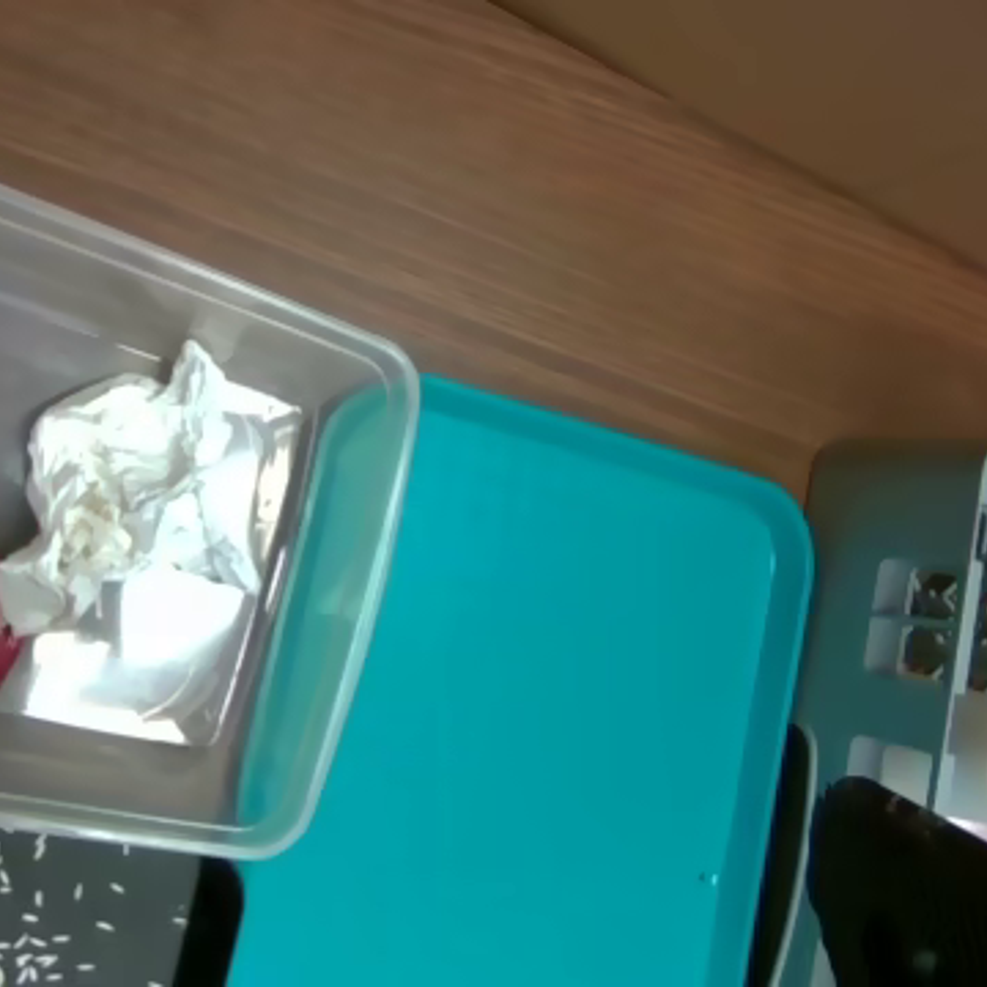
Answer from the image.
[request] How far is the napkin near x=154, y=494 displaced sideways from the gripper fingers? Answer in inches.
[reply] left by 3.5in
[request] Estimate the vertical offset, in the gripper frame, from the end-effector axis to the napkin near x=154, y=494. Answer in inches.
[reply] down by 3.0in
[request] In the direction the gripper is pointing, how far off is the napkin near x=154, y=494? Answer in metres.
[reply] 0.234m
